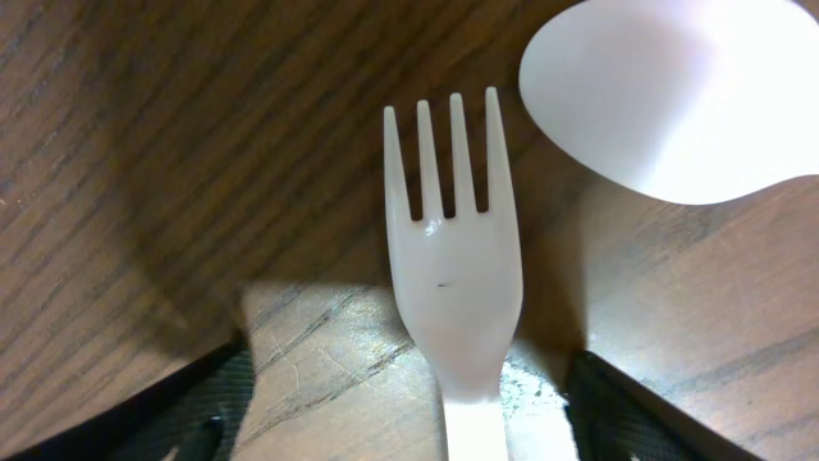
> how far left or right do the fingers have to go to be in line with the white fork at (453,255)
right 1.0 cm
> How far sideways must you move the gripper to be aligned with the white plastic utensil at (669,83)?
right 4.6 cm
> To line the tool tip up with the white fork at (453,255), do you move up or down in the image?
up
